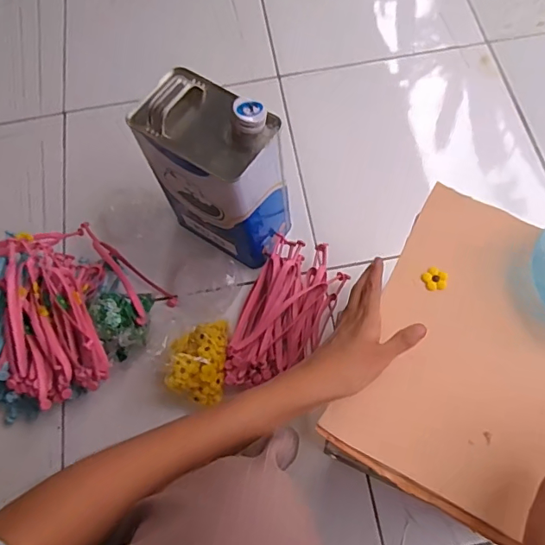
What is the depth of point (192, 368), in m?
0.643
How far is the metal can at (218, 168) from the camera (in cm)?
64.8
